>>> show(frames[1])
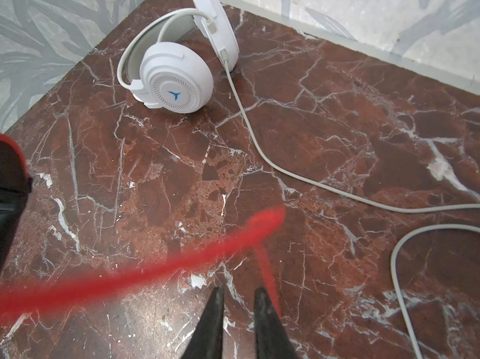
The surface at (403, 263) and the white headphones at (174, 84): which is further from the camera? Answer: the white headphones at (174, 84)
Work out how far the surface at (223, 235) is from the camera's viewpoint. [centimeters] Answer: 25.2 centimetres
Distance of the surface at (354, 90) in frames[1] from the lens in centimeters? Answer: 27.9 centimetres
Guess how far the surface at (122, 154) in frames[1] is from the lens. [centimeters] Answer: 33.8 centimetres
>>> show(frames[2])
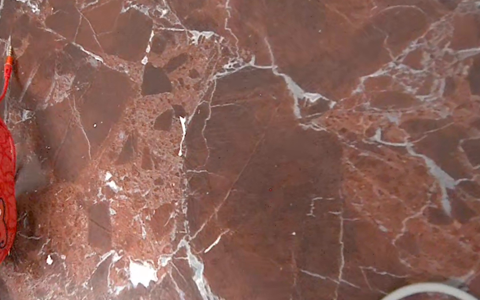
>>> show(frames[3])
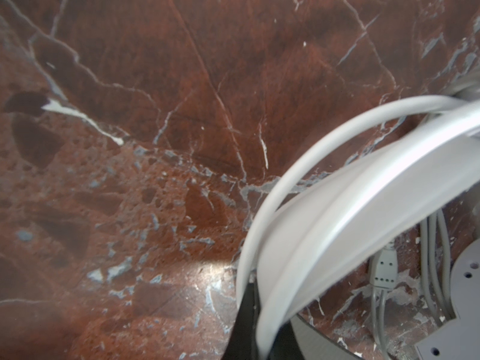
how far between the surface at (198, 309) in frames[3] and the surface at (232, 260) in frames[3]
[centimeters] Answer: 3.2 centimetres
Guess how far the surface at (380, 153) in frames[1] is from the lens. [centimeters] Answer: 24.3 centimetres
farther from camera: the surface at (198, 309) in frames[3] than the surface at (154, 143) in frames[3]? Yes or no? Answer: yes
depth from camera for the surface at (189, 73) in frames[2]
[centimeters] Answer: 28.2 centimetres
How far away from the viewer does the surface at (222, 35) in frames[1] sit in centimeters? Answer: 27.0 centimetres
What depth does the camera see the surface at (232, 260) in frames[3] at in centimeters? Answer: 10.8 centimetres
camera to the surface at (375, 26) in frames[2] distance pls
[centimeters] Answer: 25.8 centimetres
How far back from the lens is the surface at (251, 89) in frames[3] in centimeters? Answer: 8.9 centimetres
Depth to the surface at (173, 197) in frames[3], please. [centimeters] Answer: 9.5 centimetres
